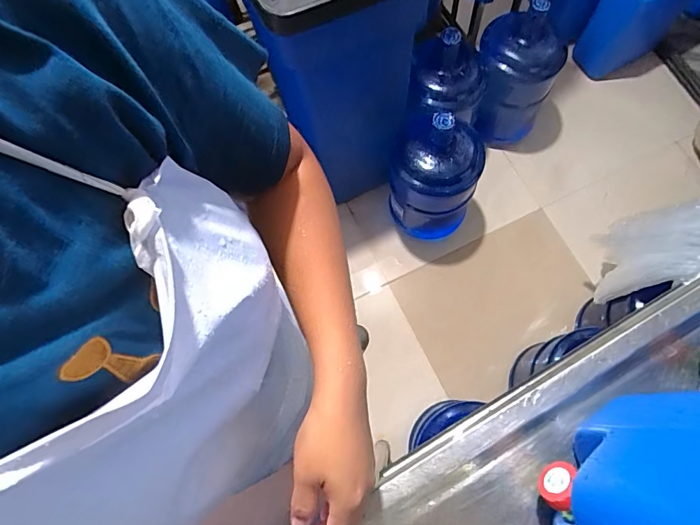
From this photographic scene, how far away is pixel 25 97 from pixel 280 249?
22.2 centimetres

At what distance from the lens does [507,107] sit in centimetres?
137.6

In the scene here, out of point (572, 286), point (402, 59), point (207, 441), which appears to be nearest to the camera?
point (207, 441)

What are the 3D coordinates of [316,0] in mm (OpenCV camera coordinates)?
(-54, -460, 755)

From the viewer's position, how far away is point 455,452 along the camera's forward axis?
0.43 metres

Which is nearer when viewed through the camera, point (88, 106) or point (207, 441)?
point (88, 106)

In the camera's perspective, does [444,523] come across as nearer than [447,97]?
Yes

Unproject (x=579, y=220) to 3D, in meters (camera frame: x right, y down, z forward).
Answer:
(0.950, -0.175, 1.666)

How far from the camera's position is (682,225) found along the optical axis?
947mm

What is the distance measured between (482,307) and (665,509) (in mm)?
1134

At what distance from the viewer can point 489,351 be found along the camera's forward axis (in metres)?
1.47

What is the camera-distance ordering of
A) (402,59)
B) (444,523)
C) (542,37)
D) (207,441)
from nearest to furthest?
(207,441) < (444,523) < (402,59) < (542,37)

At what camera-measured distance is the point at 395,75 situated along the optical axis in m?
1.01

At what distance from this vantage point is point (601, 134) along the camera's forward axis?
155.1 centimetres

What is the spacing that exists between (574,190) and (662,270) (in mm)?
845

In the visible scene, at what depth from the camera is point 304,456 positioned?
1.075 ft

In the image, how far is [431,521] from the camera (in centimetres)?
41.7

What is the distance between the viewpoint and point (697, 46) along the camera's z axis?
5.483ft

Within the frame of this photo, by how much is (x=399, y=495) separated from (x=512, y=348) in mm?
1162

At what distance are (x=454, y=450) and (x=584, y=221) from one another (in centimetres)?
154.7

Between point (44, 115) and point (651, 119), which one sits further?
point (651, 119)

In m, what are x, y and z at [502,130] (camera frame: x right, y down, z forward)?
(0.539, -0.465, 1.448)

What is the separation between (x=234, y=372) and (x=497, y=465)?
0.986ft
